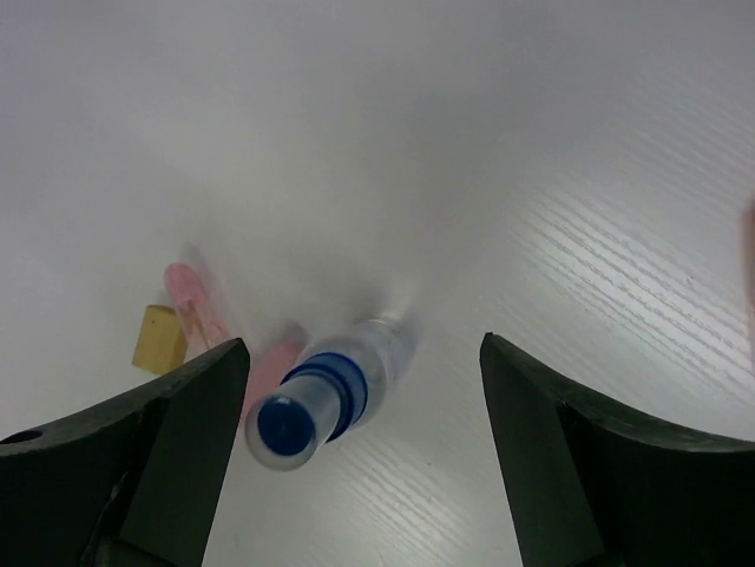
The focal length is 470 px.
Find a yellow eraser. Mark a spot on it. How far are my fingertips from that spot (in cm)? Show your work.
Where the fingertips would meet: pixel (363, 347), depth ≈ 14.9 cm
Yellow eraser: pixel (161, 345), depth ≈ 23.2 cm
Forward = object depth − fingertip depth = 23.2 − 14.9 = 8.3 cm
Right of the fingertips ≈ -10.4 cm
Down from the fingertips ≈ 1.0 cm
Distance = √(forward² + right² + down²) = √(8.3² + (-10.4)² + 1.0²) = 13.3 cm
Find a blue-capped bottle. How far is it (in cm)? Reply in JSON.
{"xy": [339, 383], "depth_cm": 13.2}
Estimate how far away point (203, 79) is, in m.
0.235
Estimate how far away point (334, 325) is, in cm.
22.5
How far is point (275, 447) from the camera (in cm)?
10.1
